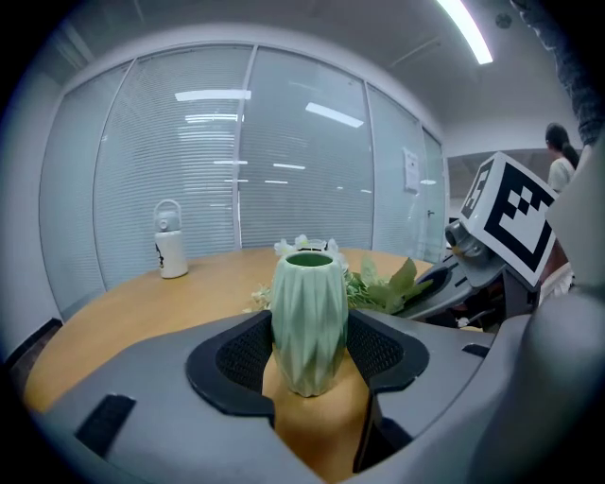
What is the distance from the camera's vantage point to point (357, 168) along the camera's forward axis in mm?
1018

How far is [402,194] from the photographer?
4.199 feet

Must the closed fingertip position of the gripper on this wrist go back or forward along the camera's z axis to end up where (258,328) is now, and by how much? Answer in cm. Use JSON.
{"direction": "back", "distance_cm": 3.5}

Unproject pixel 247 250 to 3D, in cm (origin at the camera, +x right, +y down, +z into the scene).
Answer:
(-28.6, 4.9, 66.7)

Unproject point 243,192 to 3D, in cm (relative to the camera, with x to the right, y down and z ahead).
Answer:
(-35.2, -27.7, 74.9)

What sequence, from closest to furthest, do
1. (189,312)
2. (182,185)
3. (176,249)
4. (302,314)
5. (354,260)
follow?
1. (302,314)
2. (189,312)
3. (176,249)
4. (354,260)
5. (182,185)

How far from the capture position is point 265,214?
81.5 cm

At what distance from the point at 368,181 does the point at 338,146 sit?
37.3 centimetres

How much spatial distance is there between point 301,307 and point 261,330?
0.033 m

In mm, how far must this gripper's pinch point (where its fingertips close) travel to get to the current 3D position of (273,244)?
774

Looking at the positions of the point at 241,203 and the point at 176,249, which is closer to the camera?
the point at 176,249

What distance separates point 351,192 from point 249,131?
31.86 inches

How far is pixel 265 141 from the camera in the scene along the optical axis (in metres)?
0.742

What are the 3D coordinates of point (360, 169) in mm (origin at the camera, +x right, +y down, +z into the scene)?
(440, -572, 1030)

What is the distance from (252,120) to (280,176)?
1.326ft

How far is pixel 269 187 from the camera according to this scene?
80.2cm

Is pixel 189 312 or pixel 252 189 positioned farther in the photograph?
pixel 252 189

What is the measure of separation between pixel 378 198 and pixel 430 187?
122.7 centimetres

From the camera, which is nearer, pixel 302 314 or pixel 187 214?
pixel 302 314

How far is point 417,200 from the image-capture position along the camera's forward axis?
1420 millimetres

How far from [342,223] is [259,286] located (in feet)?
2.814

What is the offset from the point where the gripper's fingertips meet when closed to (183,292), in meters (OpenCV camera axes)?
(-0.274, 0.060, 0.136)

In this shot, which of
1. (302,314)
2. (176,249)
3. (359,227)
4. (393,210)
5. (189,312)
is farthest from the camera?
(393,210)

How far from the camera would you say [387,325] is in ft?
0.205

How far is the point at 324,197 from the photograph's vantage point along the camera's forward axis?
0.946m

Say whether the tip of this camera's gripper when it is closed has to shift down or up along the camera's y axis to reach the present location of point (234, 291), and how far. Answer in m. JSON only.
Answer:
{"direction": "down", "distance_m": 0.054}

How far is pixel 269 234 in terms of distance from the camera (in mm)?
843
